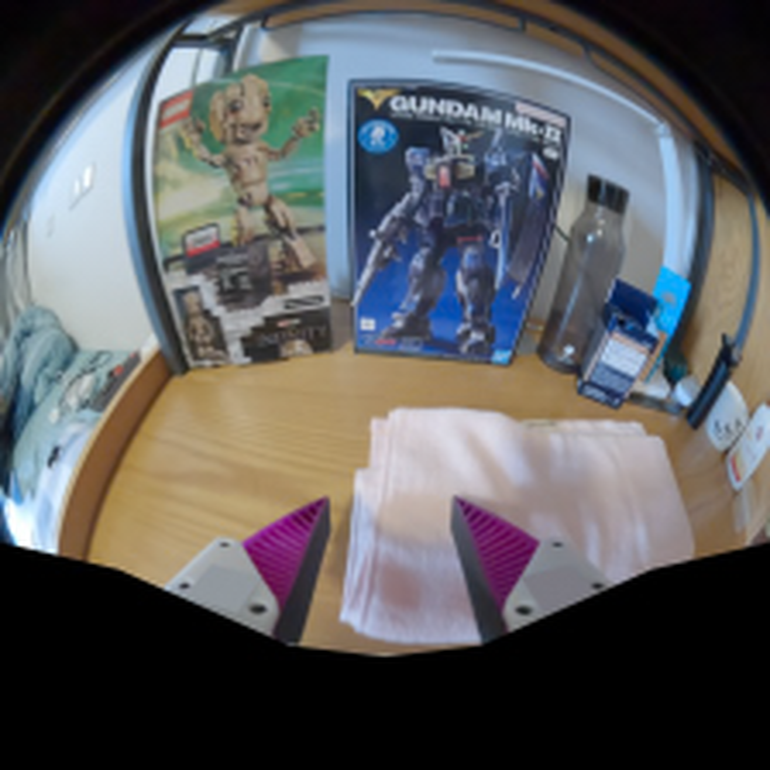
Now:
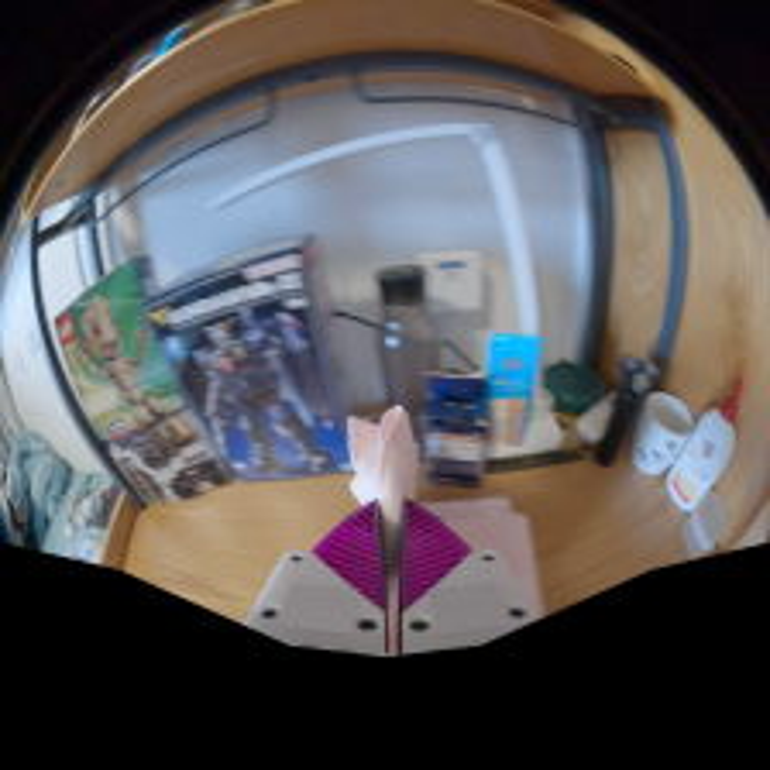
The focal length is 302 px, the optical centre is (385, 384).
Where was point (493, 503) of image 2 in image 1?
[632, 426]
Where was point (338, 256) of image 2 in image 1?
hidden
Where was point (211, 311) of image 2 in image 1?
[459, 116]
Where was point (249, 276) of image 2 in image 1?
[517, 110]
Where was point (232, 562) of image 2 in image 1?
[338, 450]
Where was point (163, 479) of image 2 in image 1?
[236, 327]
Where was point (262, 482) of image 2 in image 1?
[383, 356]
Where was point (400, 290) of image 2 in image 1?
[612, 197]
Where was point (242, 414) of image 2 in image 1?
[424, 246]
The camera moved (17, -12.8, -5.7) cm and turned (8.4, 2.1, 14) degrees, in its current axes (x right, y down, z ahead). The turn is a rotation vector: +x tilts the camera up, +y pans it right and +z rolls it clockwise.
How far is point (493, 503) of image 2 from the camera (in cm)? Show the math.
Match in image 1: (632, 426)
Lens distortion: too large to triangulate
Depth ≈ 33.3 cm
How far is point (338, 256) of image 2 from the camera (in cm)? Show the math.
Match in image 1: hidden, so can't triangulate
Depth ≈ 41.1 cm
